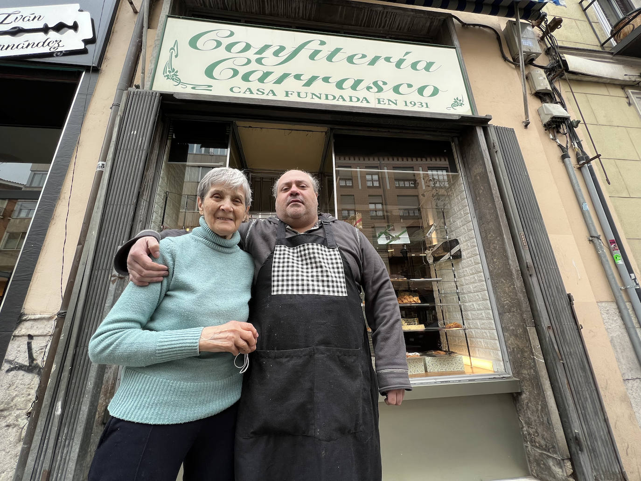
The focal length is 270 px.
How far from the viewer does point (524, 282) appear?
2670mm

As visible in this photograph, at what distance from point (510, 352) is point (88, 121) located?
5.06 m

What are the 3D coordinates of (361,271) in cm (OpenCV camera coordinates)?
(24, 18, 156)

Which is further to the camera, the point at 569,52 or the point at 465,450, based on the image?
the point at 569,52

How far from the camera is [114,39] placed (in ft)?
11.0

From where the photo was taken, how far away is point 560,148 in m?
3.74

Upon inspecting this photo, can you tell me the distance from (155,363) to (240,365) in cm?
33

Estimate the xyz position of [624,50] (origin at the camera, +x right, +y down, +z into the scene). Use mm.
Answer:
(5428, -3399, 4793)

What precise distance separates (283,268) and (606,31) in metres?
7.97

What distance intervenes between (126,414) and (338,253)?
1.09 meters

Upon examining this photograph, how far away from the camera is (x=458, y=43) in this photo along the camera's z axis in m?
3.68

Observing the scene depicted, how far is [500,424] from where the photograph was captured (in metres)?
2.51

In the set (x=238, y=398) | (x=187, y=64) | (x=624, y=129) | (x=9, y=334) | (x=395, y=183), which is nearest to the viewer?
(x=238, y=398)

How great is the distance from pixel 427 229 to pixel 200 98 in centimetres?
320

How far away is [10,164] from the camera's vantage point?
3730mm

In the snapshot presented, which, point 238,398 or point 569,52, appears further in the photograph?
point 569,52

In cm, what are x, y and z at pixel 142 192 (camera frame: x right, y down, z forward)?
(-164, -44, 248)

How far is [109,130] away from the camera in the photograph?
2736mm

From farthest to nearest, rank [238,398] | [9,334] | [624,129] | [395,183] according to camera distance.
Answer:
[624,129] → [395,183] → [9,334] → [238,398]

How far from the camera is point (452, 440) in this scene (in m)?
2.42

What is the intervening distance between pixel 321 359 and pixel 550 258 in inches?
112

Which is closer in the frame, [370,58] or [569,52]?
[370,58]

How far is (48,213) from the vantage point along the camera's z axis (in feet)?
8.54
